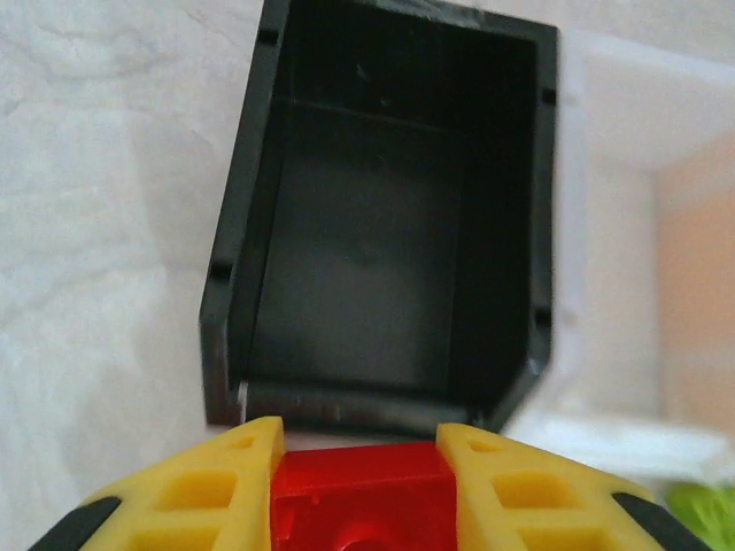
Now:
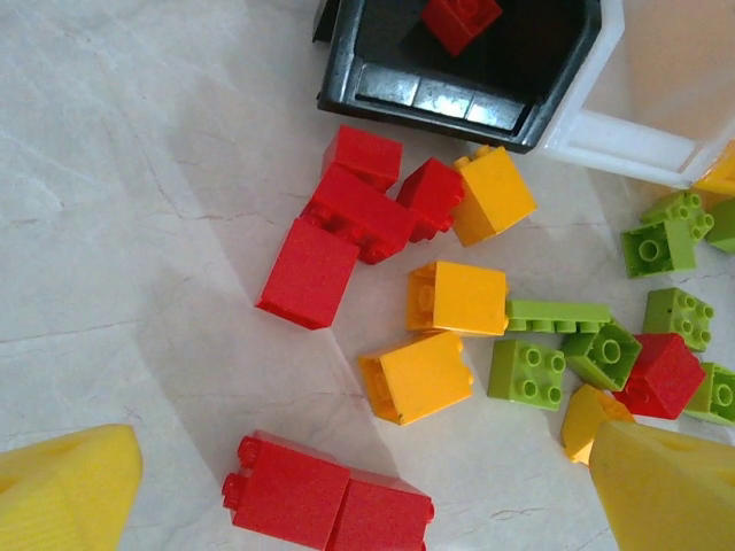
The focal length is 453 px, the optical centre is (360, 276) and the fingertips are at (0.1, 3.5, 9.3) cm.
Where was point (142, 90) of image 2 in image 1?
[45, 387]
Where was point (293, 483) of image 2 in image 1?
out of view
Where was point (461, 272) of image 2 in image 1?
out of view
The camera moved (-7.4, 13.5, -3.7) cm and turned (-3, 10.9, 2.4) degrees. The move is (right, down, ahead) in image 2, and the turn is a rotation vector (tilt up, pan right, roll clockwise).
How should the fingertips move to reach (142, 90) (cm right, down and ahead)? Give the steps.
Match in image 1: (45, 387)
Lens distortion: small
Corrected for the turn = (45, 387) rotated by (3, -10.9, -2.4) degrees = (-93, 396)
Disparity in y = 396 - 90 = 306 px
Pixels from centre = 396 - 276 = 120 px
Depth = (focal length * move down - pixels from centre * move ahead) / disparity = (453 * 13.5 - 120 * (-3.7)) / 306 = (6115.5 - (-444)) / 306 = 6559.5 / 306 = 21.4 cm
Right of the camera ~ -10.4 cm
Down from the camera ~ -9.0 cm
Offset = (right, down, depth) - fingertips = (-10.4, -9.0, 21.4) - (0.1, 3.5, 9.3) = (-10.5, -12.5, 12.1) cm
Between the fingers? no
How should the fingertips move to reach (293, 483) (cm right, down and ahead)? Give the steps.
Match in image 1: out of view, so can't triangulate
Depth ~ 17.5 cm
Right of the camera = (x - centre x) * depth / focal length = (293 - 360) * 17.5 / 453 = -2.6 cm
Down from the camera = (y - centre y) * depth / focal length = (483 - 276) * 17.5 / 453 = 8.0 cm
Offset = (right, down, depth) - fingertips = (-2.6, 8.0, 17.5) - (0.1, 3.5, 9.3) = (-2.7, 4.5, 8.2) cm
Between the fingers? no
